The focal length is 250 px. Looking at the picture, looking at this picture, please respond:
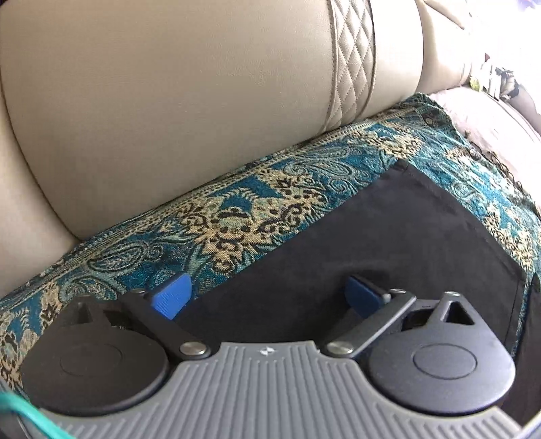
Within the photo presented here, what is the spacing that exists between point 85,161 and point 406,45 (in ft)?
1.492

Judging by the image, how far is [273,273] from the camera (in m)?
0.150

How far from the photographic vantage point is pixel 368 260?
151 mm

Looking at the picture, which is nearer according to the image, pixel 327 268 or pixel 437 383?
pixel 437 383

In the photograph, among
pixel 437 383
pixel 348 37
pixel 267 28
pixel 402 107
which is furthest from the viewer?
pixel 402 107

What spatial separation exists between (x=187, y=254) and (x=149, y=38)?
0.166m

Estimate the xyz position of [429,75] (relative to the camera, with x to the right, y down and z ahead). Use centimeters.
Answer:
(37.6, -32.5, 43.1)

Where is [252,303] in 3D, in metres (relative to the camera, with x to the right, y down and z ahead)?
(-0.009, 0.050, 0.136)

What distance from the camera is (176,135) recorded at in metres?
0.194

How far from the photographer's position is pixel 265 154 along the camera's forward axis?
0.239m

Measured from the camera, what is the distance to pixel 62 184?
161mm

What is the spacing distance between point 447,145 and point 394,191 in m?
0.175

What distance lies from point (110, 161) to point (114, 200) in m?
0.033

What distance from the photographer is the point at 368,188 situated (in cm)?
20.1

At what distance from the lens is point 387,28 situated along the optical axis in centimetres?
23.9

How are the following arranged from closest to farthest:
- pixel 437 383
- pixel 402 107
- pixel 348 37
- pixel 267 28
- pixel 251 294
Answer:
pixel 437 383
pixel 251 294
pixel 267 28
pixel 348 37
pixel 402 107

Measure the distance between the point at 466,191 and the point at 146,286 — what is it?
0.301 meters

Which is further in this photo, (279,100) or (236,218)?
(279,100)

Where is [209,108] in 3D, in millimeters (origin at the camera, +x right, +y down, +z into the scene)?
(-50, -89, 196)

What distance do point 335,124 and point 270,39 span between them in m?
0.124

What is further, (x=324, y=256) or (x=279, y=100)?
(x=279, y=100)

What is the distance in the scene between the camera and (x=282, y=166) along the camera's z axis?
0.231 metres

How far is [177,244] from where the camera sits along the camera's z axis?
0.166 metres
